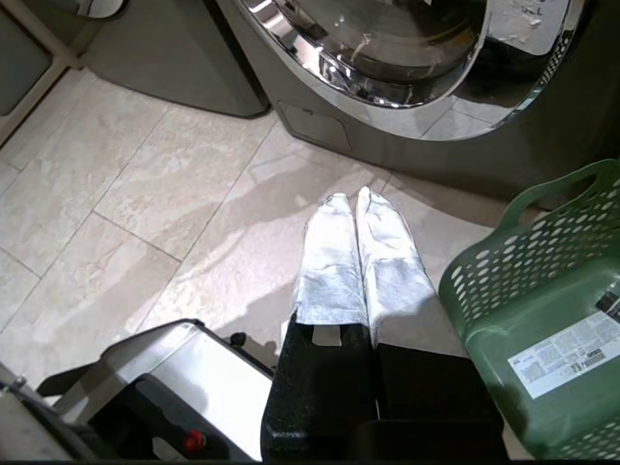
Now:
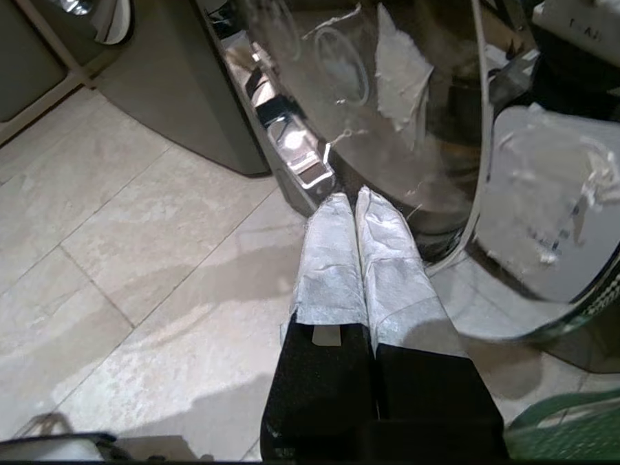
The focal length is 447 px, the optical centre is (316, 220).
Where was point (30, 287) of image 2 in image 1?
[78, 250]
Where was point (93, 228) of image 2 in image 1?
[119, 190]
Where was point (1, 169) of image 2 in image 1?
[15, 158]
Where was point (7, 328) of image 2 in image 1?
[68, 287]
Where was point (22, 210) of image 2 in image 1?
[48, 189]
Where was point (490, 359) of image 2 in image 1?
[481, 221]
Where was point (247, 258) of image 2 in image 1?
[264, 186]
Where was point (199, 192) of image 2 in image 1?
[207, 141]
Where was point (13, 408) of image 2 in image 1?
[95, 345]
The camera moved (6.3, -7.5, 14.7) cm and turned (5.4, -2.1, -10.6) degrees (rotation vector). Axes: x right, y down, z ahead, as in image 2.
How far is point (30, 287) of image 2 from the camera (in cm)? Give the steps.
Same point in image 1: (78, 250)
Lens distortion: small
Corrected for the turn = (78, 250) rotated by (-5.4, 2.1, 10.6) degrees = (92, 249)
Disparity in x = 92 - 30 = 62 px
Pixels from centre = 92 - 316 = -224 px
Depth = (focal length × move right - pixels from centre × move ahead) / disparity = (447 × 6.3 - (-224) × 14.7) / 62 = (2816.1 - (-3292.8)) / 62 = 6108.9 / 62 = 98.5 cm
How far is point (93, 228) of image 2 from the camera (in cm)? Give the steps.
Same point in image 1: (119, 190)
Lens distortion: small
Corrected for the turn = (119, 190) rotated by (-5.4, 2.1, 10.6) degrees = (144, 199)
Disparity in x = 144 - 93 = 51 px
Pixels from centre = 144 - 316 = -172 px
Depth = (focal length × move right - pixels from centre × move ahead) / disparity = (447 × 6.3 - (-172) × 14.7) / 51 = (2816.1 - (-2528.4)) / 51 = 5344.5 / 51 = 104.8 cm
